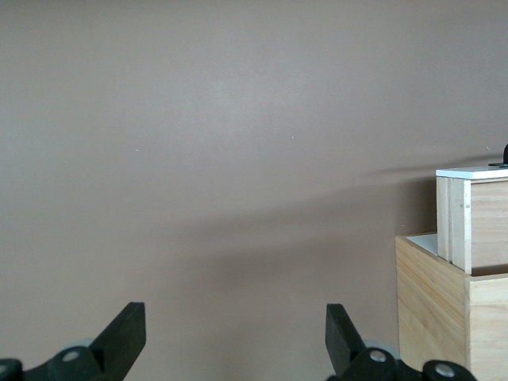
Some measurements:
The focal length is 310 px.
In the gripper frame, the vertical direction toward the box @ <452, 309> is down.
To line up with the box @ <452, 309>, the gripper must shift right.
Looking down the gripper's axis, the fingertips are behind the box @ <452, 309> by 0.25 m.
